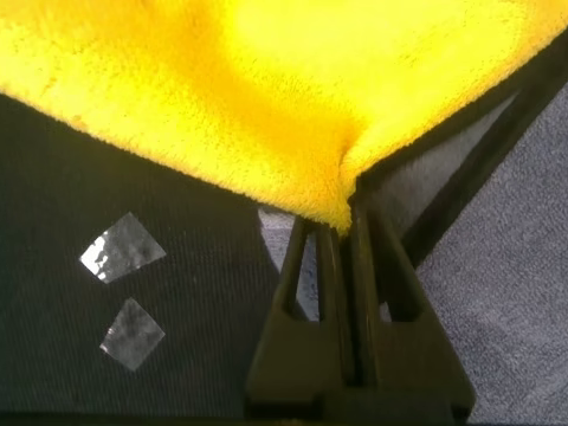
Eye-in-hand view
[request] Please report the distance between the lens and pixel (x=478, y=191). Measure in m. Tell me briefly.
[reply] From the lens, pixel (x=478, y=191) is about 0.137 metres away.
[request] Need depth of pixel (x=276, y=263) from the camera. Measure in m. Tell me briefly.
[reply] Seen from the camera, pixel (x=276, y=263) lies at a depth of 0.148 metres.
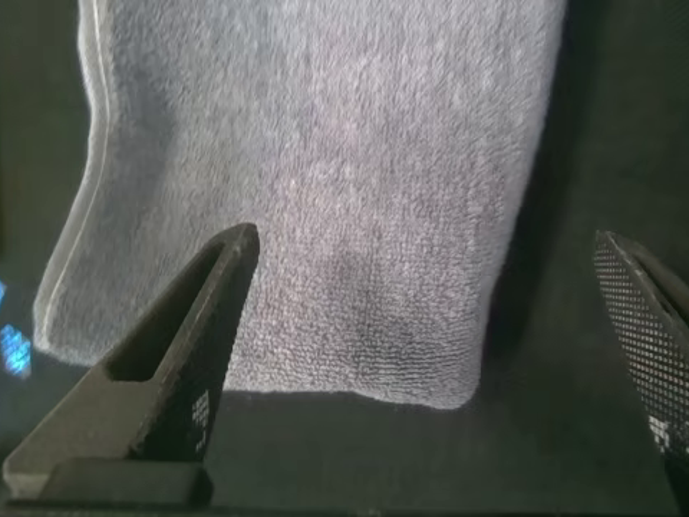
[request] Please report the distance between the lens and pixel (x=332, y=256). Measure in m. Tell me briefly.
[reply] From the lens, pixel (x=332, y=256) is about 0.158 metres away.
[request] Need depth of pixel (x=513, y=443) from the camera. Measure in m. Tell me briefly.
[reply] Seen from the camera, pixel (x=513, y=443) lies at a depth of 0.183 metres.
